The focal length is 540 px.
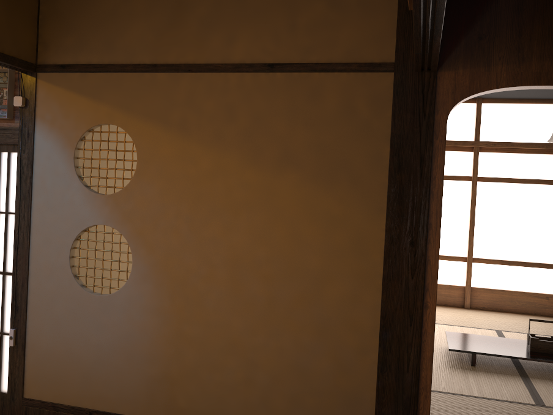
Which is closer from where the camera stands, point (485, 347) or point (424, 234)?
point (424, 234)

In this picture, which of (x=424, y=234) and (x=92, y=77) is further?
(x=92, y=77)

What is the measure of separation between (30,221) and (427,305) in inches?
94.1

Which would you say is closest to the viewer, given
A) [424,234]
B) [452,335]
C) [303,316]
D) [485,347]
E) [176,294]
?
[424,234]

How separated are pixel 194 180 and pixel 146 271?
607 millimetres

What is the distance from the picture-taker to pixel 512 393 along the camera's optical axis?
3859mm

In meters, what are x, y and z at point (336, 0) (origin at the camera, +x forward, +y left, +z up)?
(2.84, -0.32, 1.09)

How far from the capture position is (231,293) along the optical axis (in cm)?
302

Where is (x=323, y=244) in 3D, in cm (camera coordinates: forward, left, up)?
(288, -25, -20)

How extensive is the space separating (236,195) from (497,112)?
357 inches

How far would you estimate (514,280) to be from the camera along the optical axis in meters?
10.4

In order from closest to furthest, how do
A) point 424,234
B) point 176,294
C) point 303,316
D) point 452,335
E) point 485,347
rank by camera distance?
point 424,234 < point 303,316 < point 176,294 < point 485,347 < point 452,335

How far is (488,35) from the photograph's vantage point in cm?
265

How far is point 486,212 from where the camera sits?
10.6 metres

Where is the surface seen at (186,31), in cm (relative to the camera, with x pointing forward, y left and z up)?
(306, 51, 99)

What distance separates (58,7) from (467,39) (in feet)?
7.77

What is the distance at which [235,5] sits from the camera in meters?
2.98

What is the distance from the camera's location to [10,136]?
3365 millimetres

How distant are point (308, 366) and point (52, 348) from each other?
158cm

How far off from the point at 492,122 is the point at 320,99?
8823 mm

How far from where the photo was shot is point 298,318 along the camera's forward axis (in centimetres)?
293

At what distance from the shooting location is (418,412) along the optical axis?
2780 mm
